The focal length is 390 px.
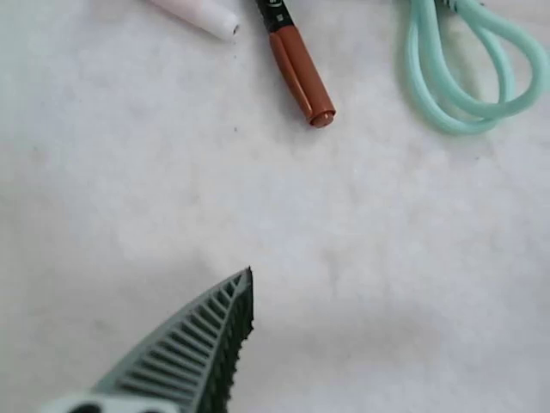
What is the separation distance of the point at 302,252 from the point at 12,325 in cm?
12.6

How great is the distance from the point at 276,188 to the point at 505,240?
0.336 ft

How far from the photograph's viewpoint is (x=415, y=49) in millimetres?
179

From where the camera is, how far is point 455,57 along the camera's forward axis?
187mm

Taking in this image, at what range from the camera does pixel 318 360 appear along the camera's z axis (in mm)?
161

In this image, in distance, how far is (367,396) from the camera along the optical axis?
0.16 metres

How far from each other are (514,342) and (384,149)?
0.320 ft

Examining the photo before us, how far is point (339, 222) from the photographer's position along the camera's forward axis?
0.554 feet

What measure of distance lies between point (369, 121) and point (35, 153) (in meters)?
0.15

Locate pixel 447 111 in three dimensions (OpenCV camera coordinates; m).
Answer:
(0.080, -0.046, 0.181)

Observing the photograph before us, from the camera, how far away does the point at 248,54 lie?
0.18 meters

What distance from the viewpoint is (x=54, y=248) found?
0.17 m

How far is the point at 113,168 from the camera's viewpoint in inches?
6.89

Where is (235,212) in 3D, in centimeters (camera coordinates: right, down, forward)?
(-1.7, 0.1, 16.7)

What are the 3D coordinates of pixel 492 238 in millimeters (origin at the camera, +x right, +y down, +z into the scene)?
(95, 13, 170)

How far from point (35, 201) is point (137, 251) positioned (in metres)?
0.05

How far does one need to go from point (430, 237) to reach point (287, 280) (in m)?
0.07

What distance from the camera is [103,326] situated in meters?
0.16
